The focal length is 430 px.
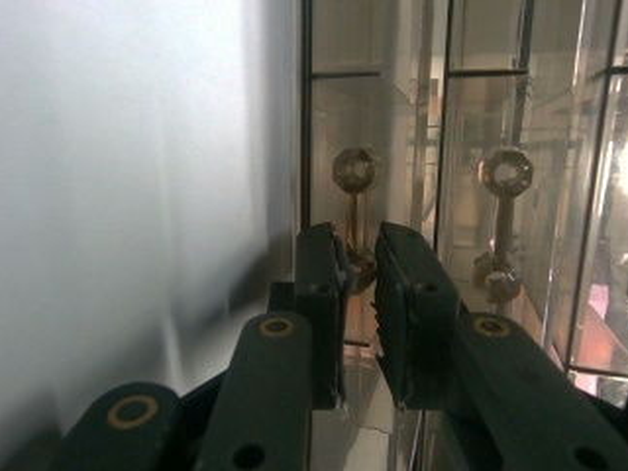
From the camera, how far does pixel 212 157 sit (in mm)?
81

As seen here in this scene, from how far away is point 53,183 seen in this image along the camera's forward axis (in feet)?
0.166

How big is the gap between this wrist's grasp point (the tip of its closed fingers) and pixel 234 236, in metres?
0.034

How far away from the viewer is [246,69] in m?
0.090

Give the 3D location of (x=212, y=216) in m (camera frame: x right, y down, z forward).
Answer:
(-0.020, -0.004, 0.083)

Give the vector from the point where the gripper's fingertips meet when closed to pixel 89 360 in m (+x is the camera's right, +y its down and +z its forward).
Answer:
(-0.041, 0.011, -0.054)

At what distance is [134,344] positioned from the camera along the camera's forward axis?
0.061 meters

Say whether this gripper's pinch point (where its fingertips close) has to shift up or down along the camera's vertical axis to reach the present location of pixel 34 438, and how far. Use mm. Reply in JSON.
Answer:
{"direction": "down", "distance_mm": 19}

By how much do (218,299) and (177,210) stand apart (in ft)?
0.072

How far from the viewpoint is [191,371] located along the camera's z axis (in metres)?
0.075

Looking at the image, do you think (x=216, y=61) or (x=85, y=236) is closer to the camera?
(x=85, y=236)

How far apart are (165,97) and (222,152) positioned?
1.9 cm

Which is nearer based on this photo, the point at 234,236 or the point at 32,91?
the point at 32,91

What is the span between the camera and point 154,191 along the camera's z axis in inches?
2.62

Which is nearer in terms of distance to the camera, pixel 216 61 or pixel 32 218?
pixel 32 218

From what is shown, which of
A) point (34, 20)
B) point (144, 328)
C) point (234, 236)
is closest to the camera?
point (34, 20)

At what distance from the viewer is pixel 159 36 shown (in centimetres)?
6.5

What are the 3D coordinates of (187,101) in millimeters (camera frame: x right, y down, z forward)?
(-21, -23, 72)

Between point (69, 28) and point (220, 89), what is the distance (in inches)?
1.32

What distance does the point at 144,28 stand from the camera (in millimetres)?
62

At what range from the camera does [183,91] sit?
71 millimetres

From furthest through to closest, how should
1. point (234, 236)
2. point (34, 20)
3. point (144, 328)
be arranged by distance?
1. point (234, 236)
2. point (144, 328)
3. point (34, 20)

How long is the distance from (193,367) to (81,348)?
0.022 m

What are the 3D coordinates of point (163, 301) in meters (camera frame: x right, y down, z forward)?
(-0.025, 0.011, 0.072)
